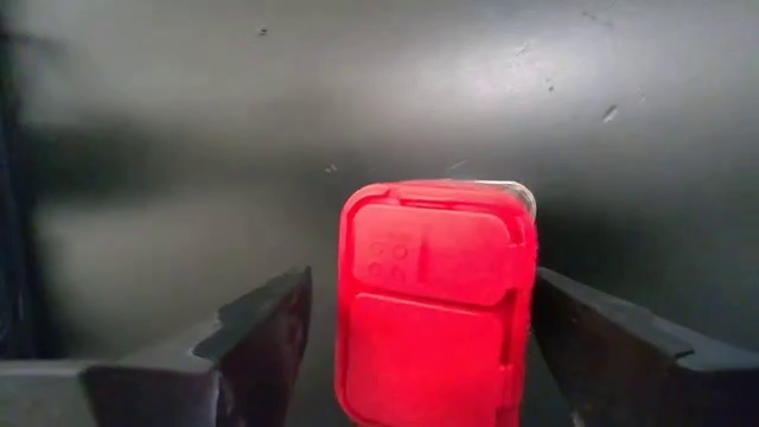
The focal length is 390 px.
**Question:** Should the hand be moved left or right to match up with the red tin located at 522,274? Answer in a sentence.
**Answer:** From the hand's current position, the red tin located at 522,274 is to the right.

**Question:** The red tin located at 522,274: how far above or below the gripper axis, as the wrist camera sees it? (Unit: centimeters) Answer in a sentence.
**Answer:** In the eye-in-hand camera, the up/down gap between the gripper's aim and the red tin located at 522,274 is 1.6 cm up.

